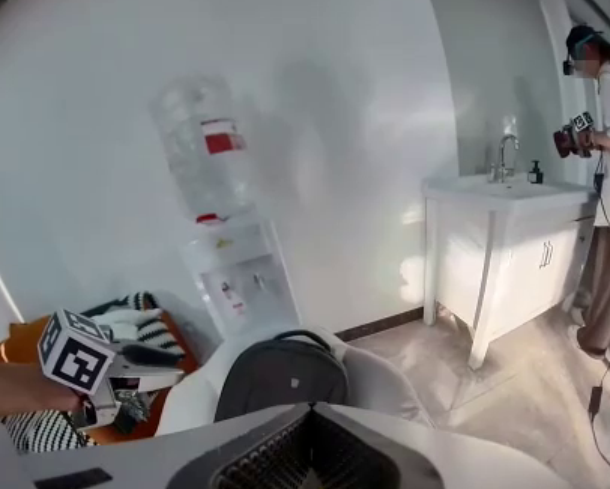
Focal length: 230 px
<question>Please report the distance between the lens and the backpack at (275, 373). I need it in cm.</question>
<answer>48.8</answer>
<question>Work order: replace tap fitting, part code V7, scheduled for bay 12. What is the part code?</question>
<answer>The part code is V7.</answer>
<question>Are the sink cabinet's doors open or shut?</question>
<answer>The sink cabinet's doors are shut.</answer>
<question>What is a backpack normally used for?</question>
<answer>It is used for carrying belongings on your back.</answer>
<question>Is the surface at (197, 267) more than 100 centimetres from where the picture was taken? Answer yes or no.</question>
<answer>no</answer>
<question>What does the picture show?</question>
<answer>It shows a room with a water dispenser, a dark backpack on a white chair, a white sink cabinet, and a person standing at the right edge.</answer>
